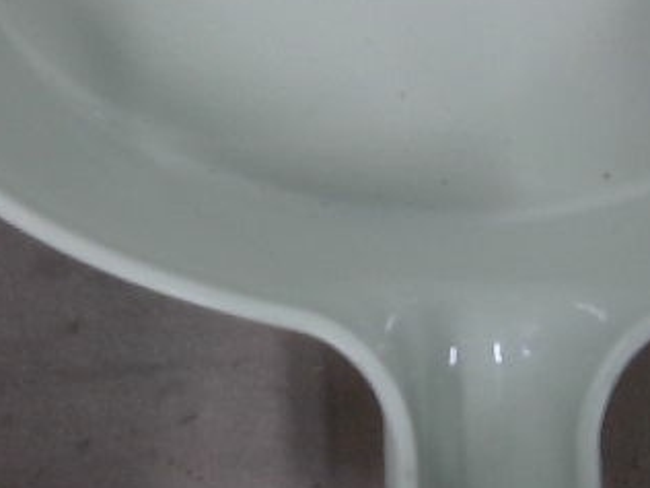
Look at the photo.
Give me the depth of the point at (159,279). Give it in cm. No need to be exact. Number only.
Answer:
14
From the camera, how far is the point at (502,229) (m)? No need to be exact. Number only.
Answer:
0.19
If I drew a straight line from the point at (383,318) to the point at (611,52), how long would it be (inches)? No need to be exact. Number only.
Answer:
3
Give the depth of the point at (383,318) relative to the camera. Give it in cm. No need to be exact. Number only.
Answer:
14
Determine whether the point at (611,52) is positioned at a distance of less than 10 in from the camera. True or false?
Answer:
True.
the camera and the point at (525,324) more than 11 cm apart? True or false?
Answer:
True.
